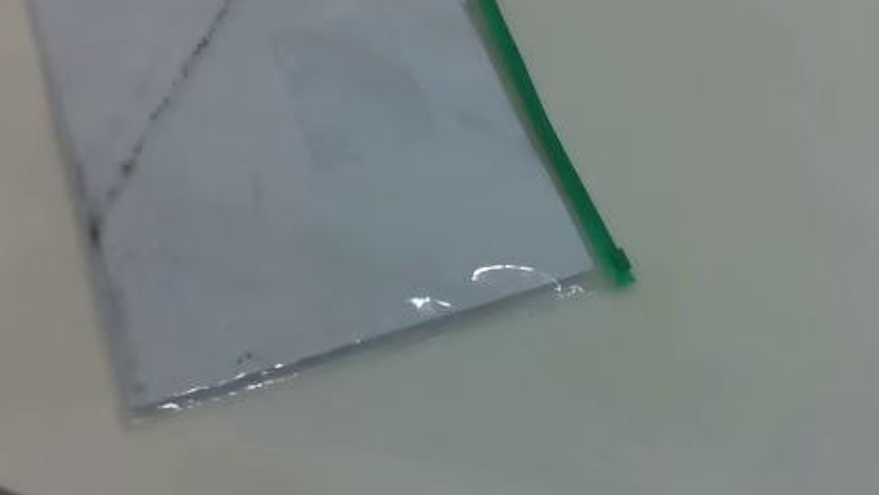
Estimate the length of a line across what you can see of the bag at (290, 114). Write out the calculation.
True size ≈ 22.1 cm
Endpoints: (73, 183), (488, 52)
Apparent size = √((488 - 73)² + (183 - 52)²) = 435 px
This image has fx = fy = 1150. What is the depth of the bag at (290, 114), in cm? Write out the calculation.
Distance from the camera = focal length · true size / apparent size = 1150 · 22.1 / 435 = 58.4 cm
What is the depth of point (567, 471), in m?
0.498
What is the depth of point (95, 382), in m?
0.504
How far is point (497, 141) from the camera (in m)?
0.592
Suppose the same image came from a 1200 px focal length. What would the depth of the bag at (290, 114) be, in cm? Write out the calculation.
Distance from the camera = focal length · true size / apparent size = 1200 · 22.1 / 435 = 61.0 cm
